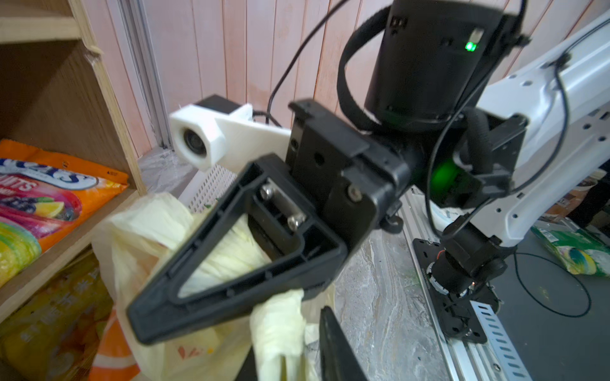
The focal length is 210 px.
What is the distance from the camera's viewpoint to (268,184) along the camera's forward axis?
4.18 inches

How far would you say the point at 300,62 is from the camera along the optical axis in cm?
53.6

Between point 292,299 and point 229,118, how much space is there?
0.11m

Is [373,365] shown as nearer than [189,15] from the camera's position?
Yes

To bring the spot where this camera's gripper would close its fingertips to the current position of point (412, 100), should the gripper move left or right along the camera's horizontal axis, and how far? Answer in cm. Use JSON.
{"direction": "right", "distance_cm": 5.9}

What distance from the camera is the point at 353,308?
36.5 cm

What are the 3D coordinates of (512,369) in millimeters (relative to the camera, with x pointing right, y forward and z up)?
(334, 330, -251)

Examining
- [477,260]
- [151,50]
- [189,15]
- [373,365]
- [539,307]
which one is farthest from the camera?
[151,50]

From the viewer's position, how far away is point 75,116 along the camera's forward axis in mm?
205

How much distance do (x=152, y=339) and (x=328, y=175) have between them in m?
0.09

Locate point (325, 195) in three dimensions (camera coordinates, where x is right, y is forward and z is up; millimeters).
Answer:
(13, 101, 1)

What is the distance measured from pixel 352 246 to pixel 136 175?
0.853 feet

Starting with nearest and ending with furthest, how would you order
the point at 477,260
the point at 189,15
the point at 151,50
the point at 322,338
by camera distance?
the point at 322,338 < the point at 477,260 < the point at 189,15 < the point at 151,50

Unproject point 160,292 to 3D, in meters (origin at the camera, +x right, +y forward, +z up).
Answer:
(-0.052, 0.080, -0.034)

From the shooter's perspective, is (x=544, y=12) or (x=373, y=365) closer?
(x=373, y=365)

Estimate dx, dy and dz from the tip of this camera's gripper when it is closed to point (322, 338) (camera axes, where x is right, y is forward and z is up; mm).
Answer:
(10, -12, 0)

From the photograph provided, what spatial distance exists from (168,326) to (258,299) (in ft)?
0.10

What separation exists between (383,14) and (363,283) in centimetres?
38.7

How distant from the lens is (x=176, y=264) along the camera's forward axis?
8.6 cm

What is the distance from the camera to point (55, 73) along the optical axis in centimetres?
18.3

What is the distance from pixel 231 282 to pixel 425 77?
123 mm

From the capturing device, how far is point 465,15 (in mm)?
89

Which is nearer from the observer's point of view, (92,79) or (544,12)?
(92,79)

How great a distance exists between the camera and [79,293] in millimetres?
276

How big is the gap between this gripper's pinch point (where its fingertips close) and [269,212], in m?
0.05

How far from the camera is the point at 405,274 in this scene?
1.424ft

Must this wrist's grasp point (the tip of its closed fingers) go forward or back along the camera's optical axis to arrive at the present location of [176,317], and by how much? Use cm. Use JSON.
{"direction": "back", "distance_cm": 1.8}
